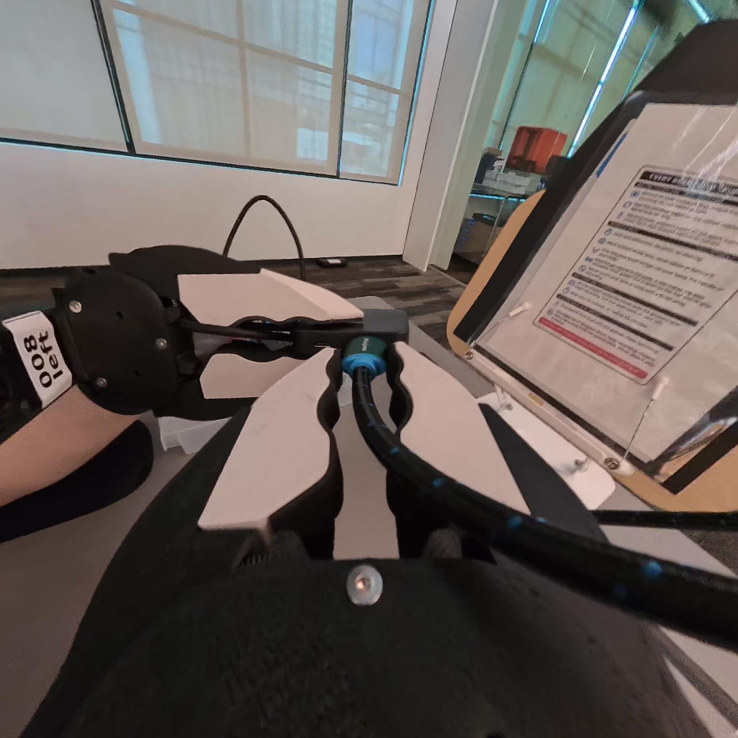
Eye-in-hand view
Q: Please compute the straight-line distance between the spot at (672, 167) and the table located at (371, 519). A rough figure will do. Reply in plain English.
A: Around 467 mm, point to point.
Q: Please identify which of the table located at (371, 519) and the teal metal plug located at (364, 349) is nearest the camera. Reply in plain English.
A: Going with the teal metal plug.
Q: Estimate the distance from the camera to the spot at (563, 346). A rough figure will do. Reply in plain English.
A: 350 mm or so.
Q: Tell me the distance from the viewpoint to the spot at (194, 150). A rough figure will do. Reply in plain English.
A: Depth: 2216 mm.
Q: Tell me the distance between the teal metal plug located at (364, 349) and the thin black lead located at (239, 329). A rough figure will do. Reply in plain English.
A: Approximately 70 mm.
Q: Give me the depth of the thin black lead located at (239, 329). A rough figure will do. Reply in plain English.
A: It's roughly 161 mm from the lens.
